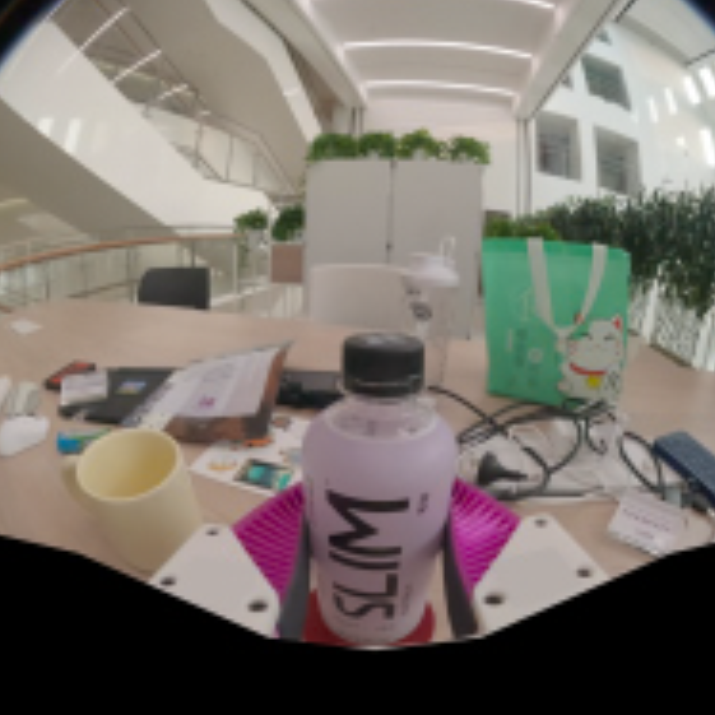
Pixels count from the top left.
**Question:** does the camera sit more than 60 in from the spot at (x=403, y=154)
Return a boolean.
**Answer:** True

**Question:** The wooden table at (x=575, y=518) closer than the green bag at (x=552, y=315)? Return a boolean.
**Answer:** True

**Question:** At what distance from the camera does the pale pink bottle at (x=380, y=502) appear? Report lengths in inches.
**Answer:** 3.5 in.

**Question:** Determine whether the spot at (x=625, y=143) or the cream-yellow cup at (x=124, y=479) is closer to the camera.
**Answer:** The cream-yellow cup at (x=124, y=479).

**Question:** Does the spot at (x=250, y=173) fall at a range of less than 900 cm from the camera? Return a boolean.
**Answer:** True

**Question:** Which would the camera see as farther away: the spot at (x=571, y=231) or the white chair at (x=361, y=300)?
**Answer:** The spot at (x=571, y=231).

